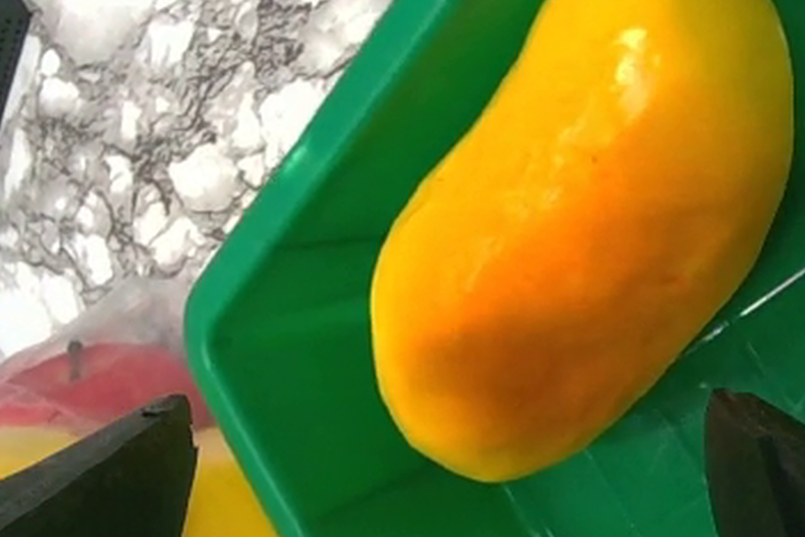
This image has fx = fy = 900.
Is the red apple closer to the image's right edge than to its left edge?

no

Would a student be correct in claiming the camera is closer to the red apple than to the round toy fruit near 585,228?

no

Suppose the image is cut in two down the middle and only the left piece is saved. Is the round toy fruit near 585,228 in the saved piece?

no

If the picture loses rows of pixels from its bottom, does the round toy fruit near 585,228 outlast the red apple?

yes

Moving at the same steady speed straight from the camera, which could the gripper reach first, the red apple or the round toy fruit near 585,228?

the round toy fruit

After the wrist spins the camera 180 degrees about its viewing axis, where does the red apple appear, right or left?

right

